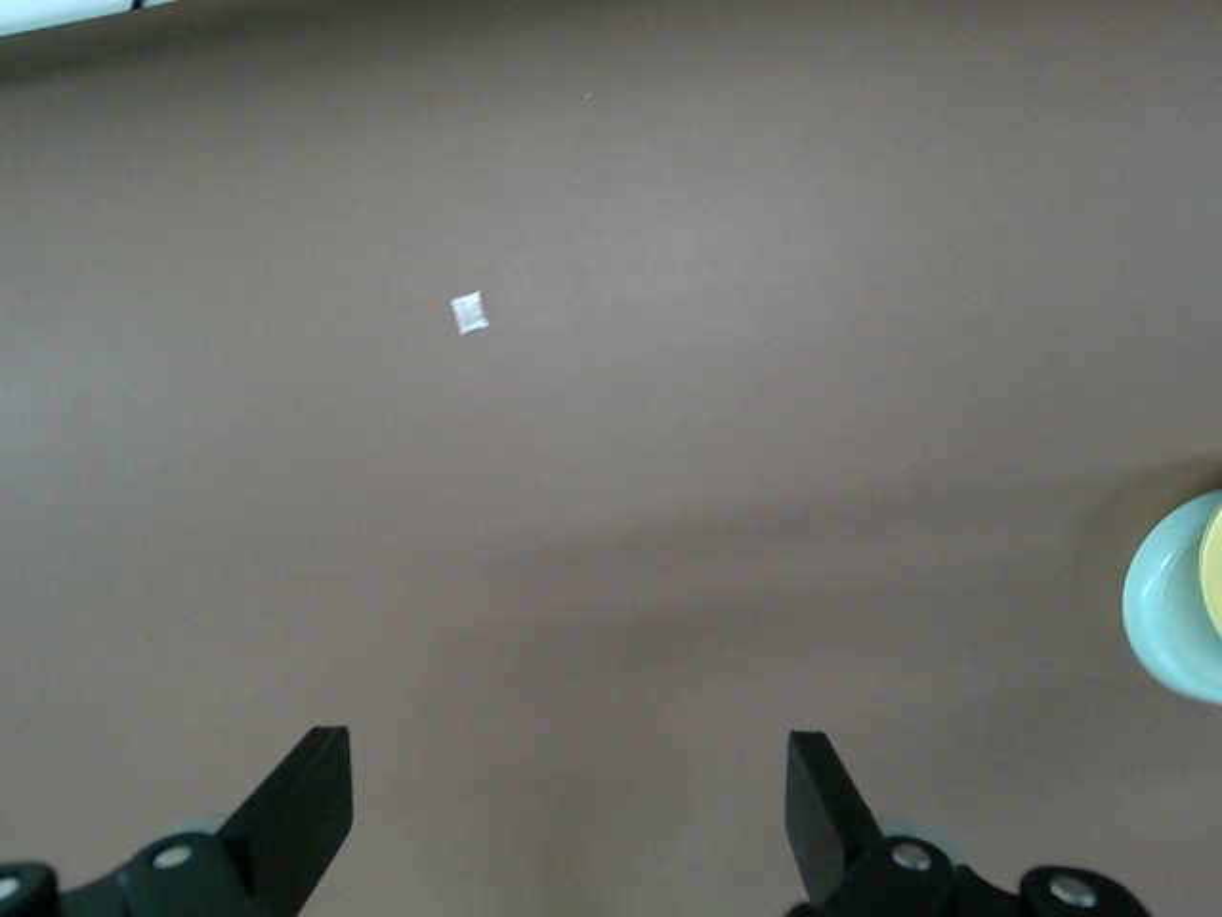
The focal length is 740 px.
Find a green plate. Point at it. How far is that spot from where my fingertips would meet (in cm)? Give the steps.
Where the fingertips would meet: pixel (570, 746), depth ≈ 16.4 cm
Green plate: pixel (1165, 614), depth ≈ 58.8 cm
Forward = object depth - fingertip depth = 58.8 - 16.4 = 42.4 cm
Right of the fingertips ≈ 45.0 cm
Down from the fingertips ≈ 5.6 cm
Distance = √(forward² + right² + down²) = √(42.4² + 45.0² + 5.6²) = 62.1 cm
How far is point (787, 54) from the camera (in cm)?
56.9
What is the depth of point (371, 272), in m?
0.617
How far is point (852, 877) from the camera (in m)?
0.102
